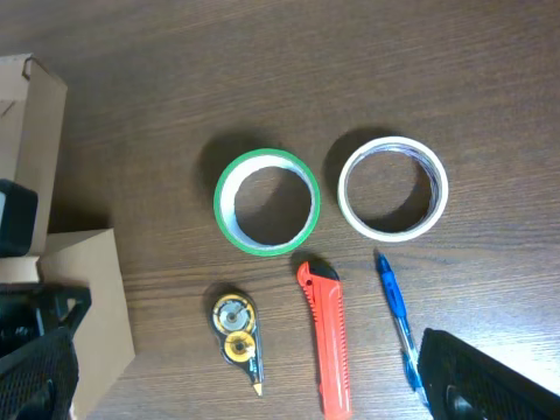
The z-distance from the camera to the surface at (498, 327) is 34.2 cm.
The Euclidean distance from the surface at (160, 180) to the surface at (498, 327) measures 34.0 cm.
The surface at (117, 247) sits 37.7 cm from the camera.
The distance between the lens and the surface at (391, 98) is 36.1 cm.
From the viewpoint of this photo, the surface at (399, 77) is 36.1 cm away.
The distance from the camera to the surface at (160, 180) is 37.7 cm.
